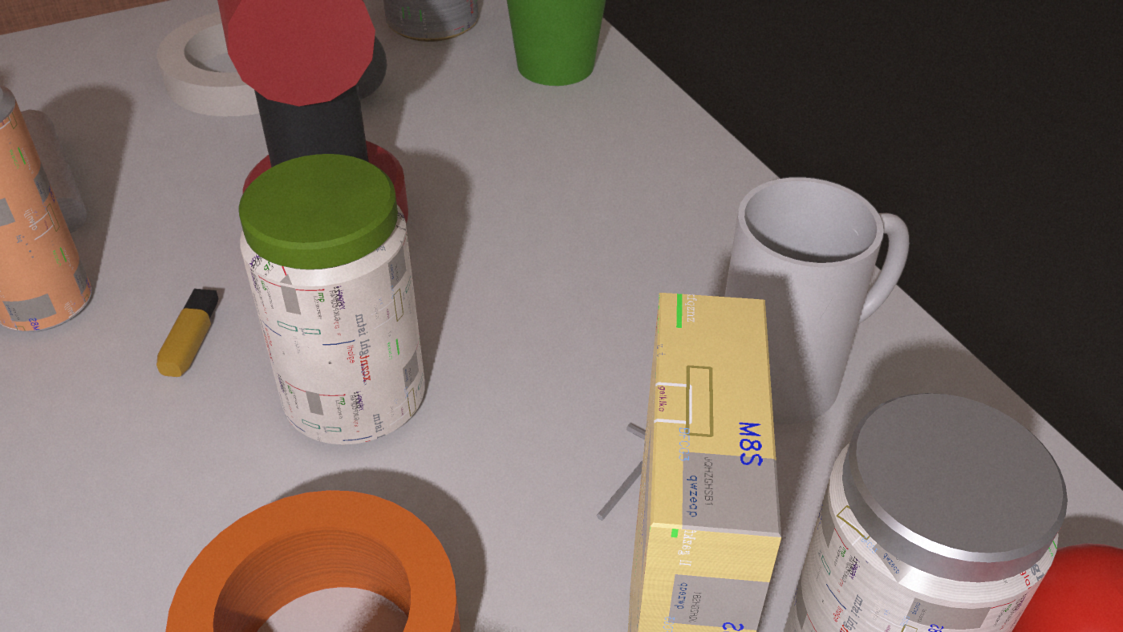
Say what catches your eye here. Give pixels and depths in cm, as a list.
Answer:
- box [707, 471]: 29.3 cm

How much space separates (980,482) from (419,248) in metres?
0.389

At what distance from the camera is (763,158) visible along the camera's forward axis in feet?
7.650

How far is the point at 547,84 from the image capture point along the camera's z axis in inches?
30.54

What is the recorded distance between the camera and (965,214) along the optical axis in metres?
2.192

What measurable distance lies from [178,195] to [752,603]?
1.666ft

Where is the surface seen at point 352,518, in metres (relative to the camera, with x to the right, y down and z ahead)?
(-0.087, 0.085, 0.439)

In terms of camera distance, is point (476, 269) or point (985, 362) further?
point (985, 362)

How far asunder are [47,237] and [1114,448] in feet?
5.580

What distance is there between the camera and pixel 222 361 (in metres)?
0.570

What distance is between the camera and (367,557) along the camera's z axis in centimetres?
44.8

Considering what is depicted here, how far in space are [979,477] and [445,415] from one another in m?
0.285

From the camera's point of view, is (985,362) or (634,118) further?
(985,362)

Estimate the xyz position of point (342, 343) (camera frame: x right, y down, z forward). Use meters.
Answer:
(-0.099, 0.013, 0.474)

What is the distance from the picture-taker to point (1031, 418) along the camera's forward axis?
54.6 centimetres

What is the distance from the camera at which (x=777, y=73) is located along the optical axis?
2.593 m

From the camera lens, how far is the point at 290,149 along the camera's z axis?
0.587 meters

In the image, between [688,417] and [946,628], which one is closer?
[688,417]
